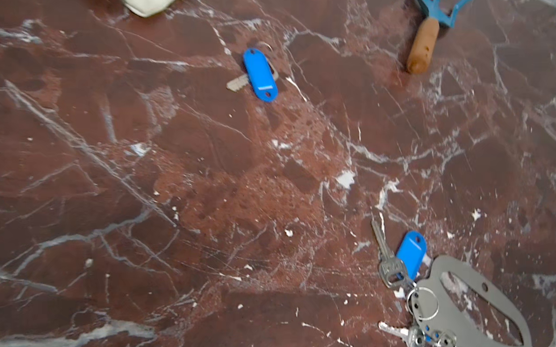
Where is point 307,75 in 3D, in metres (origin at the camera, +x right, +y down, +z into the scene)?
(0.027, -0.087, 0.308)

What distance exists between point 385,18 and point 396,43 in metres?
0.04

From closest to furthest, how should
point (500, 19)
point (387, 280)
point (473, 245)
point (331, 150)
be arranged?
point (387, 280)
point (331, 150)
point (473, 245)
point (500, 19)

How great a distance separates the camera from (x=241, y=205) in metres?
0.22

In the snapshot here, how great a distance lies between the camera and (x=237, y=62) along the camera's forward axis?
277mm

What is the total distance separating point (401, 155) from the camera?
32.0 cm

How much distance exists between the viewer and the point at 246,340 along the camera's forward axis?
18.6 centimetres

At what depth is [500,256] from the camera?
0.32m

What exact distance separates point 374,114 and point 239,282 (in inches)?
8.54

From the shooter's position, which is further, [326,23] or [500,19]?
[500,19]

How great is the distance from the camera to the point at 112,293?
164 millimetres

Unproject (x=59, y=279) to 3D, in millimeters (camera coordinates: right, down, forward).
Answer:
(-126, 57, 155)

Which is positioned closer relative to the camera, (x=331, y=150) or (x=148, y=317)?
(x=148, y=317)

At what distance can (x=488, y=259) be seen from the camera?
31.4cm

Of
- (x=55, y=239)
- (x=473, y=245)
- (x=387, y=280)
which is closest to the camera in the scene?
(x=55, y=239)

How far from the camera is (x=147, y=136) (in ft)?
0.70

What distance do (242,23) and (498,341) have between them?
0.36 meters

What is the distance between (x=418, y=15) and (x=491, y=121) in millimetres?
158

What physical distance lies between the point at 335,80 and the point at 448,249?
187 millimetres

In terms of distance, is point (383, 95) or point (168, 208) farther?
point (383, 95)

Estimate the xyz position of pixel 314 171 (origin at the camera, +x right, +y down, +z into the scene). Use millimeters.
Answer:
(29, 0, 265)

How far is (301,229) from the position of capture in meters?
0.24

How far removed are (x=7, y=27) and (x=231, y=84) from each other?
0.529ft
